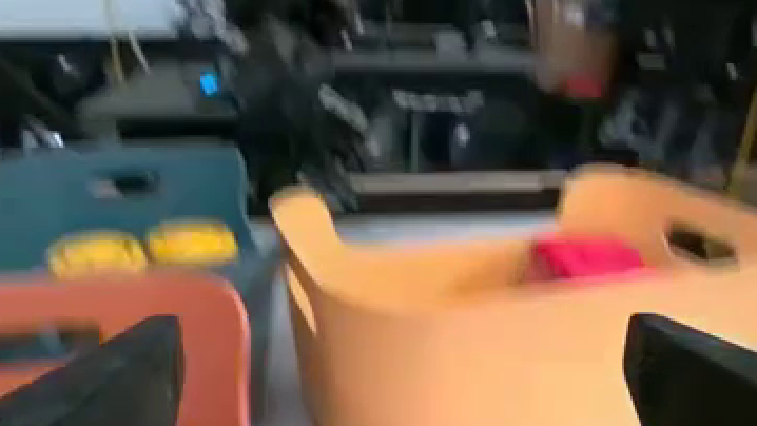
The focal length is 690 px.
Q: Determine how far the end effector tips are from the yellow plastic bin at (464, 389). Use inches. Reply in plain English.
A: About 8.3 inches straight-line.
